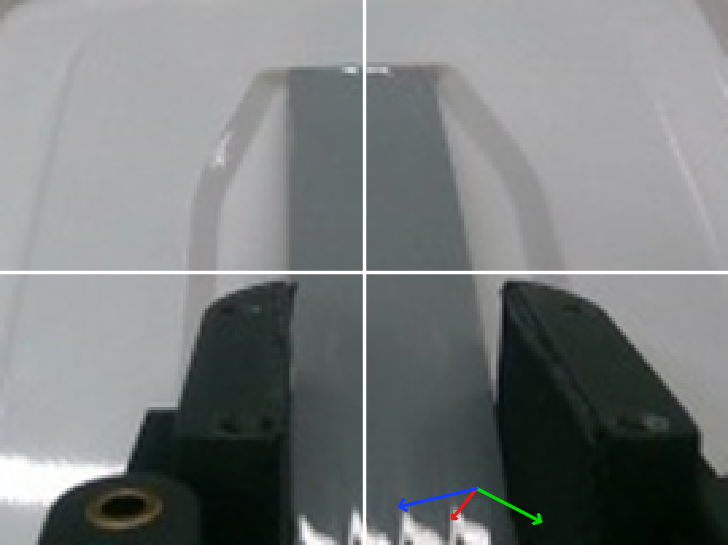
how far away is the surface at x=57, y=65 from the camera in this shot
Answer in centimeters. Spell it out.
Twenty centimetres
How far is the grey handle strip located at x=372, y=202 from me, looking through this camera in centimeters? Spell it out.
Sixteen centimetres
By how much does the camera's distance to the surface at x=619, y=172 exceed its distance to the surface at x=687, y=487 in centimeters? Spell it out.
Eleven centimetres
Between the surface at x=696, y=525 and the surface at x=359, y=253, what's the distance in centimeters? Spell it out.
Eight centimetres
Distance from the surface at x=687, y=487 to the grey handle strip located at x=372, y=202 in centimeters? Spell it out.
Nine centimetres
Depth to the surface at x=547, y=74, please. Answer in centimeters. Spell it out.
Twenty centimetres
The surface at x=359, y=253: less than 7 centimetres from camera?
Nope
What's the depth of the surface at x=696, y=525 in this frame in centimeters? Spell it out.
Seven centimetres
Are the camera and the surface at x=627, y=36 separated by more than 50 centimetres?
Nope
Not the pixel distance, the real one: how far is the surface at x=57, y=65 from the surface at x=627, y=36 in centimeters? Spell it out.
Twelve centimetres
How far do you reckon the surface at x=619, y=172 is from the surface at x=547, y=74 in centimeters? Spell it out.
Three centimetres
